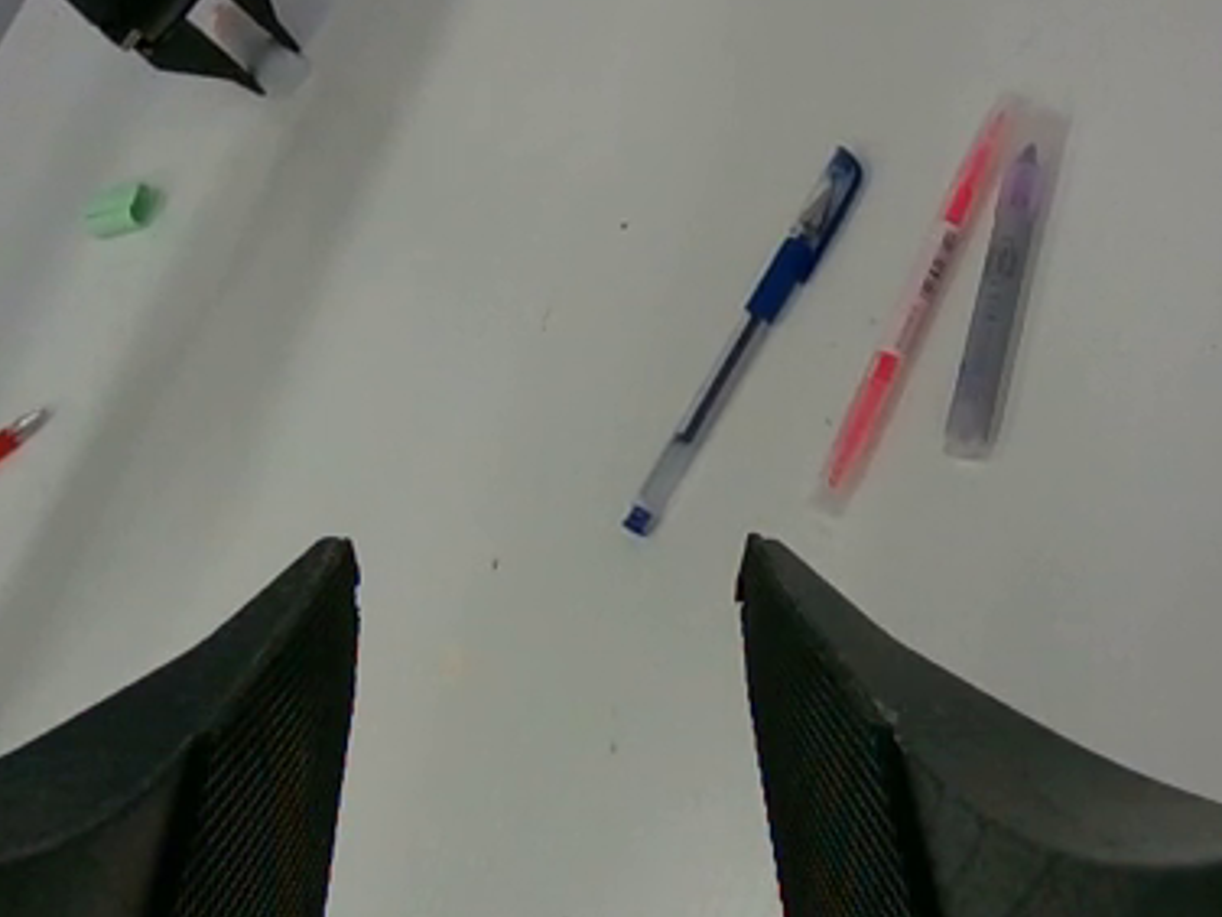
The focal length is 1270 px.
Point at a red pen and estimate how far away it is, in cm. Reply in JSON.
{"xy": [17, 430], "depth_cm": 62.1}
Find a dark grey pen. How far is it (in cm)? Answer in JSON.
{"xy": [992, 339], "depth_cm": 38.0}
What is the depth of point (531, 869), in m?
0.39
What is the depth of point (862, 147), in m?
0.44
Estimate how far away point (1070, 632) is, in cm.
33.9
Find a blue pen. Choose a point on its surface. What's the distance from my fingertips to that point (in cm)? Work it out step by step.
Where the fingertips would meet: at (547, 571), depth ~ 14.9 cm
Blue pen: at (840, 186), depth ~ 43.3 cm
Ahead = object depth - fingertip depth = 43.3 - 14.9 = 28.4 cm
Right of the fingertips ~ 9.6 cm
Down from the fingertips ~ -9.1 cm
Straight-line distance = sqrt(ahead**2 + right**2 + down**2) = sqrt(28.4**2 + 9.6**2 + (-9.1)**2) = 31.3 cm
